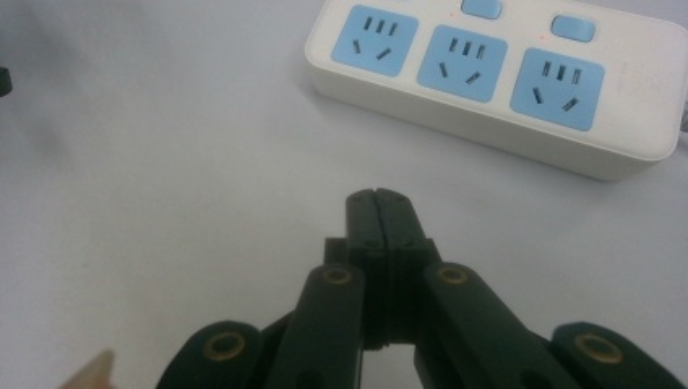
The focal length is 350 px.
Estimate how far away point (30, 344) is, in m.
0.176
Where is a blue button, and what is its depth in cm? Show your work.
Position in the image: (571, 28)
Edges: (552, 23), (595, 33)
Size in pixels = sqrt((595 - 552)^2 + (33 - 23)^2) = 44 px
Real size ≈ 1.9 cm
Distance from the camera = focal length * real size / size in pixels = 350 * 1.9 / 44 = 15.1 cm
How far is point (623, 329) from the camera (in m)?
0.157
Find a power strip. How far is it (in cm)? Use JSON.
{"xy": [547, 78], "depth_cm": 15.4}
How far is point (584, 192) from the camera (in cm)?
17.2
